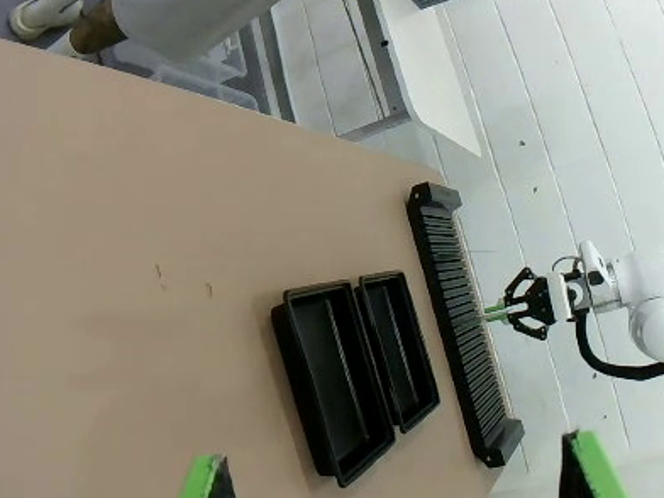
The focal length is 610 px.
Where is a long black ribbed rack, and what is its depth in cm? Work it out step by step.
Location: (493, 432)
Edges: (427, 182), (504, 463)
Size in pixels = √((504 − 427)² + (463 − 182)²) = 291 px
Actual size ≈ 48.0 cm
Distance from the camera = focal length × actual size ÷ size in pixels = 610 × 48.0 ÷ 291 = 100.6 cm
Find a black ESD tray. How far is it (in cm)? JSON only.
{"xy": [317, 322], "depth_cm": 63.5}
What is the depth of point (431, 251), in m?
0.98
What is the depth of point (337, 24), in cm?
241.5
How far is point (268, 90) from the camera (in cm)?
239.9
